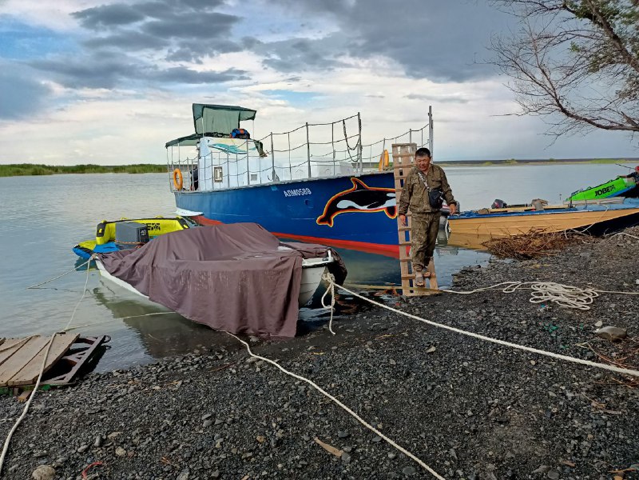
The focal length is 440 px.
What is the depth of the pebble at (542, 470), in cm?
316.5
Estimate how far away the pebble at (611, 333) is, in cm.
521.1
